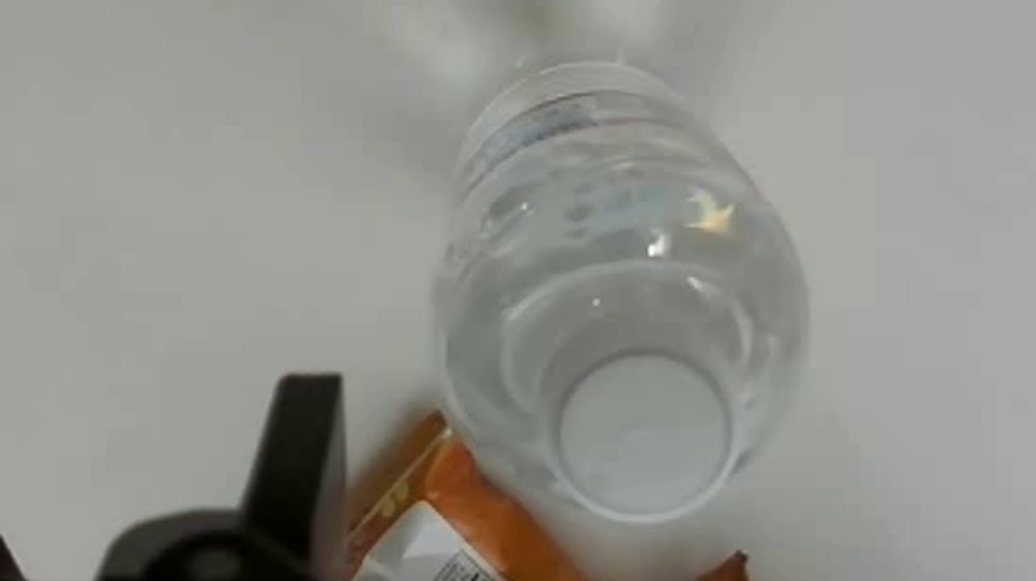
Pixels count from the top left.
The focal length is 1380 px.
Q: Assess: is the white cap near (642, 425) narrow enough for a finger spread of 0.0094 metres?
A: Nope
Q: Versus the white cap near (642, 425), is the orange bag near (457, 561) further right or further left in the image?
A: left
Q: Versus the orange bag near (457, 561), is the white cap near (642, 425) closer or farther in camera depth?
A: closer
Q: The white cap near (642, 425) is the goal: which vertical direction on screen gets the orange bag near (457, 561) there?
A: up
